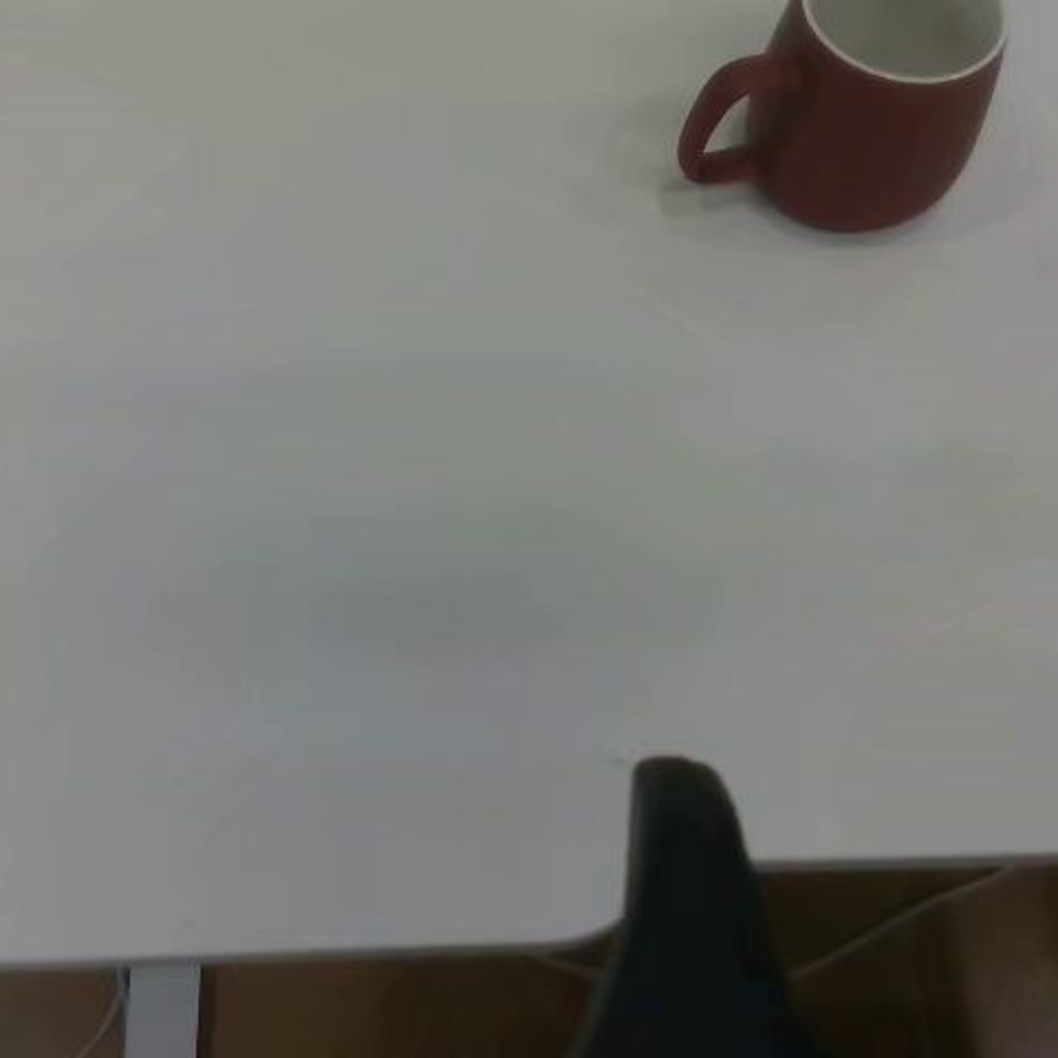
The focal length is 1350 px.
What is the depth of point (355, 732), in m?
0.479
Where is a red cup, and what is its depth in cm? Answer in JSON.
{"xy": [869, 113], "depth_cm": 50.1}
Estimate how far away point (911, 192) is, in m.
0.541
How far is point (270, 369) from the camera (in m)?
0.543
